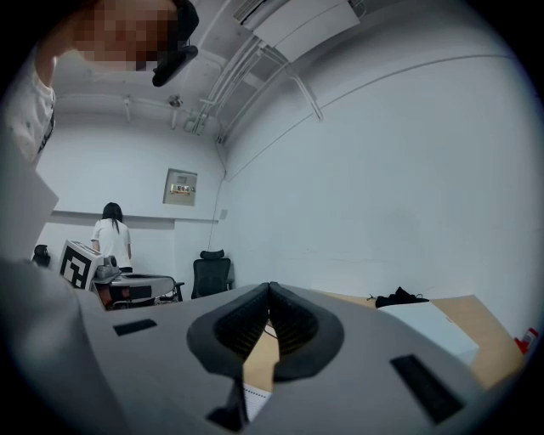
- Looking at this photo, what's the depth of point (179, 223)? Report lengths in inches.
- Around 61.9 inches
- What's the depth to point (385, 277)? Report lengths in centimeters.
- Around 50.6 centimeters
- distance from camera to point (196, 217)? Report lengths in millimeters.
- Around 1713 millimeters
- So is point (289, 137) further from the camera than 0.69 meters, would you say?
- Yes
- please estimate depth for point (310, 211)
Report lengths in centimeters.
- Around 87.6 centimeters
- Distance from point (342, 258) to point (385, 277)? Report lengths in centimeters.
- Around 25.9 centimeters
